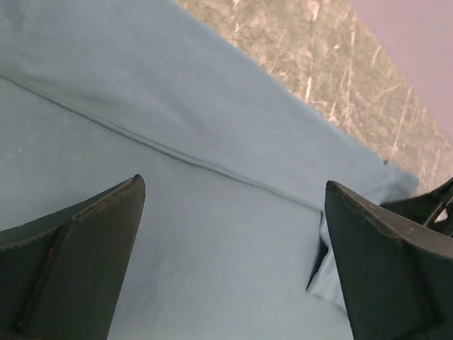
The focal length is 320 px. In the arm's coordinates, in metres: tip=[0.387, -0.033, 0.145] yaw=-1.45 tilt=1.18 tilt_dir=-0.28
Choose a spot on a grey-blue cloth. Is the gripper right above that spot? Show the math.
Grey-blue cloth: pixel (113, 88)
Going straight down, the gripper lands at: (123, 186)
Error right in the image ≈ -0.014 m
Error up in the image ≈ 0.075 m
Image right, in the arm's axes = (cos(yaw), sin(yaw)) = (cos(-1.45), sin(-1.45)) = (0.121, -0.993)
Image up, in the arm's axes = (-sin(yaw), cos(yaw)) = (0.993, 0.121)
Move = error right × image right + error up × image up = -0.014 × (0.121, -0.993) + 0.075 × (0.993, 0.121) = (0.073, 0.023) m
Target = tip + move = (0.387, -0.033) + (0.073, 0.023) = (0.460, -0.010) m
Length of the move = √(0.073² + 0.023²) = 0.077 m
Lined up (within 0.02 m)? 0.077 ≥ 0.02, so no
